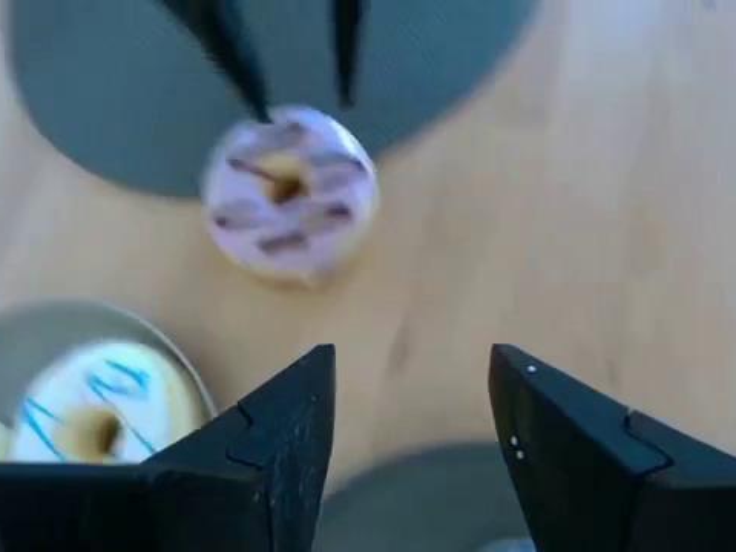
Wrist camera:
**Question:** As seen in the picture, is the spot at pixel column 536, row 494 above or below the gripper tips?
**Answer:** Below

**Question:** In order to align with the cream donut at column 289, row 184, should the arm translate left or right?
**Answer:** Left

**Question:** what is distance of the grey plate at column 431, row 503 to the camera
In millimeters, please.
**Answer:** Roughly 222 mm

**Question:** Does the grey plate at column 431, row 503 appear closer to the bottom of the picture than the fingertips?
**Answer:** Yes

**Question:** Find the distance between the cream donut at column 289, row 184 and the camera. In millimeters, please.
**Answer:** Roughly 246 mm

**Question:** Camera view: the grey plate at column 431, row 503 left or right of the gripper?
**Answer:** Right

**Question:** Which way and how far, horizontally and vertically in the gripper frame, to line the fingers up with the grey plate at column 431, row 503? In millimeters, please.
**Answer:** 25 mm right and 114 mm down

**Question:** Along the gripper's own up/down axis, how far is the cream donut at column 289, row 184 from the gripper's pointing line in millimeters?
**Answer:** 17 mm up

